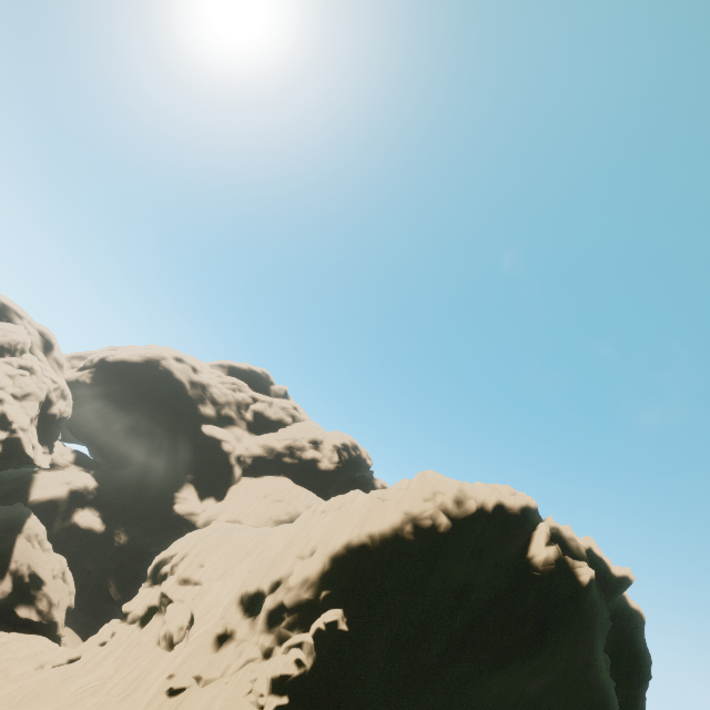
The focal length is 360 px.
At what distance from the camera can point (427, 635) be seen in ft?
66.3

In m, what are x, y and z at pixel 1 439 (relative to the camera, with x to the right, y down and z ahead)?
(-49.49, 11.89, 49.72)

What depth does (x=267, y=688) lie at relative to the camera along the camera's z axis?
1842cm

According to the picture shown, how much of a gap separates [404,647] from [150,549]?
2990 inches

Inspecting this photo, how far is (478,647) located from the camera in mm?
19094

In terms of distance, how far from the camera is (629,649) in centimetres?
2925

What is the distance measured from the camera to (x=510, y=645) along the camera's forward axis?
18844 millimetres

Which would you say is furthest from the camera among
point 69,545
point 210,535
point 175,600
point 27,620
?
point 69,545

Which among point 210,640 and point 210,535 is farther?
point 210,535

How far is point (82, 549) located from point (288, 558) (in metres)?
71.5

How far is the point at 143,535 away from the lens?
7719 cm

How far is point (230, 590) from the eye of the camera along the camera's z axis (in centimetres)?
2858

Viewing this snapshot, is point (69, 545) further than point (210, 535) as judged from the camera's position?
Yes

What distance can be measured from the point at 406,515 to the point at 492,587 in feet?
20.6

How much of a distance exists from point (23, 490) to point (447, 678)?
276 ft

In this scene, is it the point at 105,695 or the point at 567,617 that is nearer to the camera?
the point at 567,617

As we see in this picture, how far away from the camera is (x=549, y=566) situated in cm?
2092

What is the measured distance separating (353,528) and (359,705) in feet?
26.8

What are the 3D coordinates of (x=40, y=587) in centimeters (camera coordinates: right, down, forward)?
(-4258, 3147, 4806)

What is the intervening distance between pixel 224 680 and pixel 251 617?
3288 mm

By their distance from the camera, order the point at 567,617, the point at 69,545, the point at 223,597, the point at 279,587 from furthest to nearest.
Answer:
the point at 69,545, the point at 223,597, the point at 279,587, the point at 567,617

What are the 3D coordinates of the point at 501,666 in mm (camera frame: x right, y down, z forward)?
(7751, 16408, 18719)

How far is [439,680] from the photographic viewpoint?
64.4 ft
